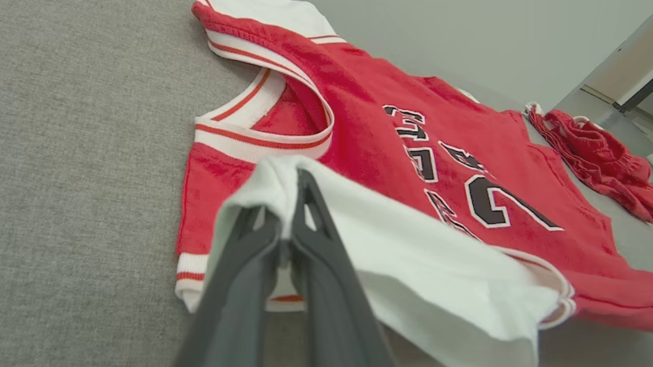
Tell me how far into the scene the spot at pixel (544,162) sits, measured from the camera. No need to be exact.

approximately 45 centimeters

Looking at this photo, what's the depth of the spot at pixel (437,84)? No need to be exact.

approximately 43 centimeters

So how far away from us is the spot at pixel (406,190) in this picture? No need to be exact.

approximately 24 centimeters

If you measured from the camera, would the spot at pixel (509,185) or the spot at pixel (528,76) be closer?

the spot at pixel (509,185)

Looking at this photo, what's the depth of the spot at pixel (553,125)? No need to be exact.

approximately 57 centimeters

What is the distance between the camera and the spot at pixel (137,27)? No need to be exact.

approximately 24 centimeters

